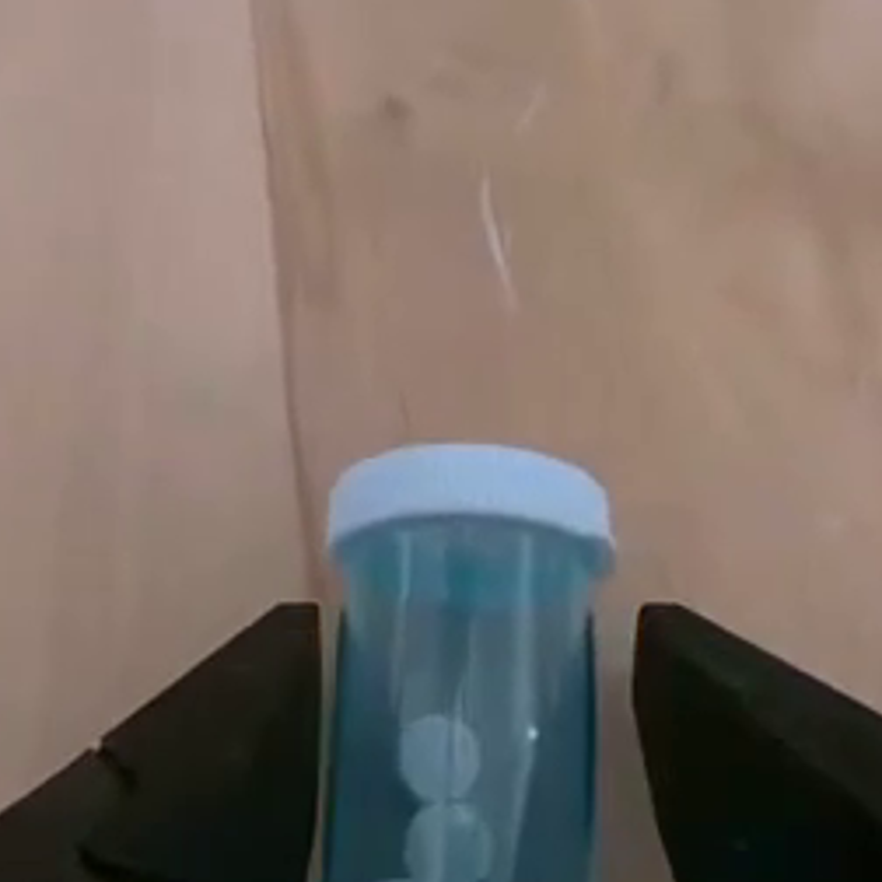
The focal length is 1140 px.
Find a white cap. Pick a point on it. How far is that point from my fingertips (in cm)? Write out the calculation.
Where the fingertips would meet: at (493, 639), depth ≈ 10.9 cm
White cap: at (428, 481), depth ≈ 9.9 cm
Ahead = object depth − fingertip depth = 9.9 − 10.9 = -1.0 cm
Right of the fingertips ≈ -0.7 cm
Down from the fingertips ≈ -1.5 cm
Total distance = √(ahead² + right² + down²) = √((-1.0)² + (-0.7)² + (-1.5)²) = 1.9 cm
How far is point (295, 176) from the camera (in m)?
0.15
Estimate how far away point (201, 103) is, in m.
0.15
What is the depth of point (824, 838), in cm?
7.0
